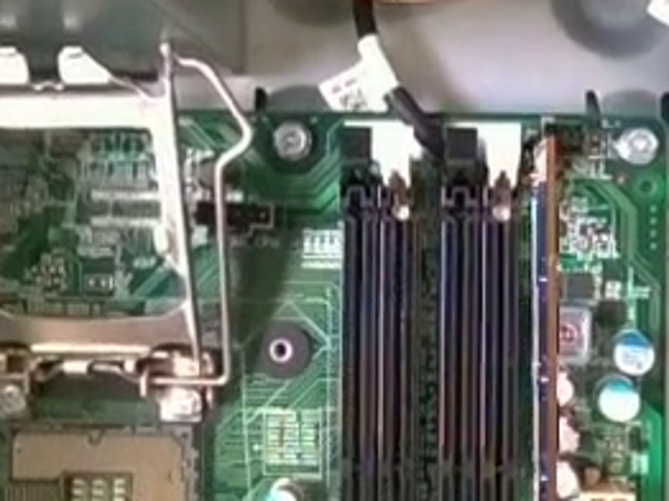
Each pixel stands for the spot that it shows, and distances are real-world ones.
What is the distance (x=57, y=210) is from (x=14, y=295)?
0.77 inches

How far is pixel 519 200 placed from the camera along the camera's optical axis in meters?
0.205

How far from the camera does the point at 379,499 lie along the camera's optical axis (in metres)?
0.205

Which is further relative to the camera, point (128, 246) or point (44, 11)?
point (128, 246)

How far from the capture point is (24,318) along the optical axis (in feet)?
0.698

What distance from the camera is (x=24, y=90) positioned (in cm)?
19.4

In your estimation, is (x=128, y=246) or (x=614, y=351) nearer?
(x=614, y=351)

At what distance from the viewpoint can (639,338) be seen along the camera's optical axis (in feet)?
0.644

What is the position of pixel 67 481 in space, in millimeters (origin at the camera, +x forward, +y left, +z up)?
(217, 54, -48)

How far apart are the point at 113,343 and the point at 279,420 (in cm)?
3.7

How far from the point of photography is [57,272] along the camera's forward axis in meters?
0.219

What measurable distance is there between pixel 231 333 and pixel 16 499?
56 millimetres

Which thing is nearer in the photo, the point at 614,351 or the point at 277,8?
the point at 614,351

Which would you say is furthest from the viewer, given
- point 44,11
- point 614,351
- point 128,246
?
point 128,246

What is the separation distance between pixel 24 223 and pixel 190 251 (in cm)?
4.2

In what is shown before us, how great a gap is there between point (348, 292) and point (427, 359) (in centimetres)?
2.1

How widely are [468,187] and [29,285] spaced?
0.308 ft

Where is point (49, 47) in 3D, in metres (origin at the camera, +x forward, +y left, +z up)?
(0.194, 0.051, 0.037)

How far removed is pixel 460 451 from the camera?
0.662ft

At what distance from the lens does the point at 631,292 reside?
0.204 meters

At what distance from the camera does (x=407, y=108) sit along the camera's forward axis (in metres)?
0.204

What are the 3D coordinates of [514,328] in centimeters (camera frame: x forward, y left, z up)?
(20.1, -3.6, -1.6)

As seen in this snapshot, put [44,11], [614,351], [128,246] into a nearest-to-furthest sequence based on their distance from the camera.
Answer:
1. [44,11]
2. [614,351]
3. [128,246]
